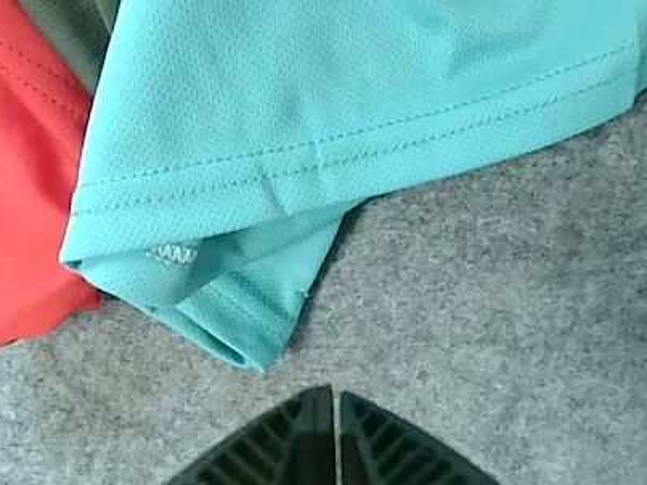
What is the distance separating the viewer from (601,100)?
0.181m

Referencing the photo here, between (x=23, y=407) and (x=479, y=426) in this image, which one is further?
(x=23, y=407)

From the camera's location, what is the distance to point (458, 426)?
0.210 metres

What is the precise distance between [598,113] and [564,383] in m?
0.075

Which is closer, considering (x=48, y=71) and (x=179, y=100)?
(x=179, y=100)

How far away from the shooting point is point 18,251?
0.210m

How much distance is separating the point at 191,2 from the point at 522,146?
0.086 m

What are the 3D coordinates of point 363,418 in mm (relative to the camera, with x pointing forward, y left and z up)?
(122, -7, -30)

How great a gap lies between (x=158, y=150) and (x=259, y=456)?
0.082m

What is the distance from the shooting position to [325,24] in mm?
170

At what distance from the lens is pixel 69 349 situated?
256 millimetres

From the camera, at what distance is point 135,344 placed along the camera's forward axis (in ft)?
0.812

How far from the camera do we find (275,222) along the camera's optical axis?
0.637 feet

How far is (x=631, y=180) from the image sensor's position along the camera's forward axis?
199 mm

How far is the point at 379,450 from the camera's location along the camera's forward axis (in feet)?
0.373

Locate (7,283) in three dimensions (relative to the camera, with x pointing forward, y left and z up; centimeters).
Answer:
(21.1, 8.8, -1.2)

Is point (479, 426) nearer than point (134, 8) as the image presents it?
No

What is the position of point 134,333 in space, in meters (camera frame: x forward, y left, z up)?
(0.248, 0.064, -0.031)

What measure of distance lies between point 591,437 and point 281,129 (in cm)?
12.0

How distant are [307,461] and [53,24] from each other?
0.126 metres

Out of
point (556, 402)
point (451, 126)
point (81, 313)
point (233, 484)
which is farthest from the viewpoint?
point (81, 313)

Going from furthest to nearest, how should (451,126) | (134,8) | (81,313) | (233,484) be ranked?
1. (81,313)
2. (451,126)
3. (134,8)
4. (233,484)

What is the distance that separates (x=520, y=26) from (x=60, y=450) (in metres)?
0.201
